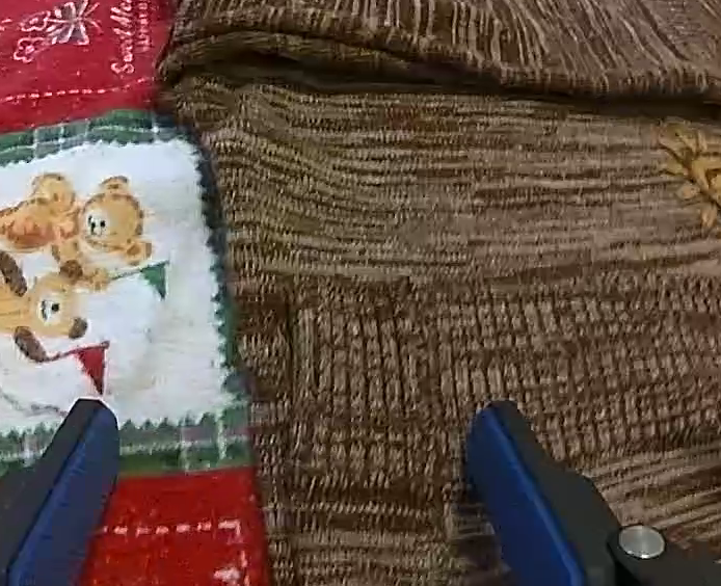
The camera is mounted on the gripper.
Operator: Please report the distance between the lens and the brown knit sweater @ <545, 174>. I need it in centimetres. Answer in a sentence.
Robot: The distance between the lens and the brown knit sweater @ <545, 174> is 18.0 cm.
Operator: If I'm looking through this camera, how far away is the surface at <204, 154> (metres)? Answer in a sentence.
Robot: The camera is separated from the surface at <204, 154> by 0.162 m.
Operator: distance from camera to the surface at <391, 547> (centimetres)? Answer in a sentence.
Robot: Looking through the camera, the surface at <391, 547> is about 11.9 cm away.
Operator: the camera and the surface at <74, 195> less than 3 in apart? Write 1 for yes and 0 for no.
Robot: 0
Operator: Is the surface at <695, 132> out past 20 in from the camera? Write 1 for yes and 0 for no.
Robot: 0
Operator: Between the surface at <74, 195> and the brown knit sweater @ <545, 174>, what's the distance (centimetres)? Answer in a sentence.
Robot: The direct distance between the surface at <74, 195> and the brown knit sweater @ <545, 174> works out to 13.1 cm.
